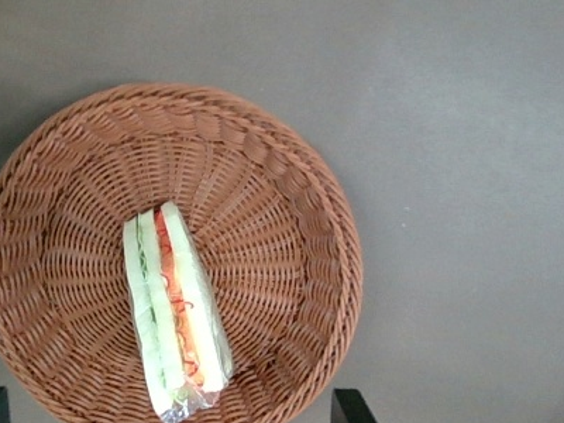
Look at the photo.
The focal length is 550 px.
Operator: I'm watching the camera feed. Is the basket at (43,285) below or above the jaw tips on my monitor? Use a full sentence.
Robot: The basket at (43,285) appears above the jaw tips in the image.
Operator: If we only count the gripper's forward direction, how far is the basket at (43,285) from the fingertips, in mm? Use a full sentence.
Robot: The axial distance from the jaws to the basket at (43,285) is 294 millimetres.
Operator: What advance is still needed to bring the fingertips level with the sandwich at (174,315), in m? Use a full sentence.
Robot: The approach-axis offset between the TCP and the sandwich at (174,315) is 0.208 metres.
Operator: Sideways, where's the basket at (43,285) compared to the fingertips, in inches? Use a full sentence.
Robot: To line the gripper up with the basket at (43,285), it needs to move 5.2 inches left.
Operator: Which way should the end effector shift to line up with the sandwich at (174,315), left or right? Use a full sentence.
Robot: Relative to the gripper, the sandwich at (174,315) is on the left.
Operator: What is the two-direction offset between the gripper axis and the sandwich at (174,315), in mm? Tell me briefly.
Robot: Go 15 millimetres left and 47 millimetres down.
